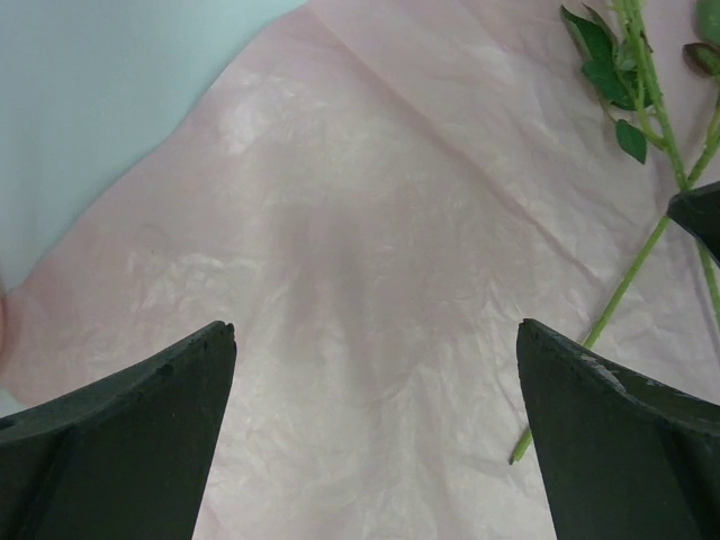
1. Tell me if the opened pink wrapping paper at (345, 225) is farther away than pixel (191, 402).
yes
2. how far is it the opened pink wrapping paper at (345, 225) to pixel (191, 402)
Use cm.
about 16.9 centimeters
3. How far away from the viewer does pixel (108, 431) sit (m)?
about 0.081 meters
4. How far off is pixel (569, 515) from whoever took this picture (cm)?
about 10.5 centimeters
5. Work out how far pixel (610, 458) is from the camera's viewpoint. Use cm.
about 8.6 centimeters
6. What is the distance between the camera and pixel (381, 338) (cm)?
about 26.9 centimeters
